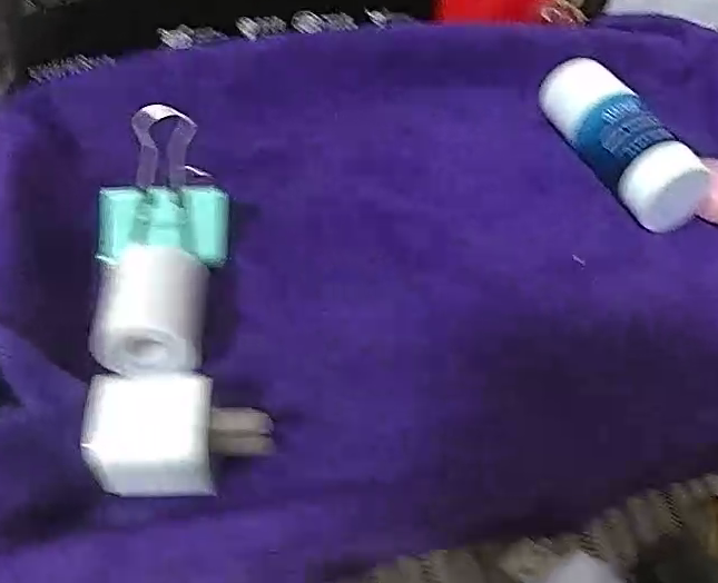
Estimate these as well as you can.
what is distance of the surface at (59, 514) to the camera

15.4 cm

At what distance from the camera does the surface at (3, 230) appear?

20.1 cm

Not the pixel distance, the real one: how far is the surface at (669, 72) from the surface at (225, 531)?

30.1 cm

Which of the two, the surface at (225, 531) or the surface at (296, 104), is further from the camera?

the surface at (296, 104)

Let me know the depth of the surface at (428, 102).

29.4 cm

